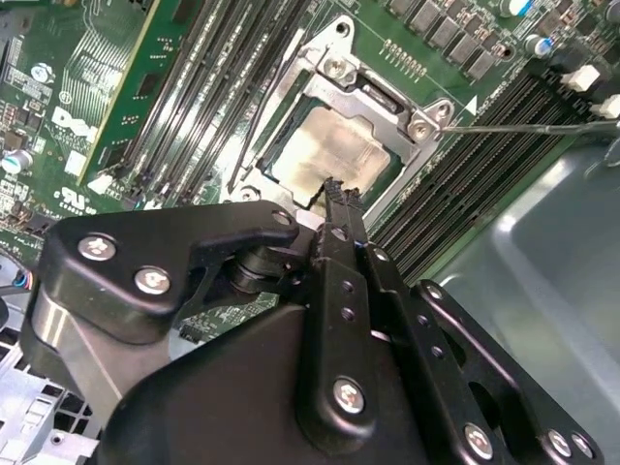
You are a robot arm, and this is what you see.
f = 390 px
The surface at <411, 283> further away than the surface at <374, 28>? Yes.
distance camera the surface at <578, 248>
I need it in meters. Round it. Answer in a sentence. The distance from the camera to the surface at <578, 248> comes out to 0.16 m.
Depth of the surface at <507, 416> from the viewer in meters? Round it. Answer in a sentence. The estimated depth of the surface at <507, 416> from the camera is 0.09 m.
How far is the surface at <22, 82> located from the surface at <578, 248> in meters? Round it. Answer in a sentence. The estimated distance from the surface at <578, 248> to the surface at <22, 82> is 0.24 m.
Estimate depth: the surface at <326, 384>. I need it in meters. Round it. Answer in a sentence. The surface at <326, 384> appears at a camera distance of 0.06 m.
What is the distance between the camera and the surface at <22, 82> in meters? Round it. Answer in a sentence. The range from the camera to the surface at <22, 82> is 0.16 m.
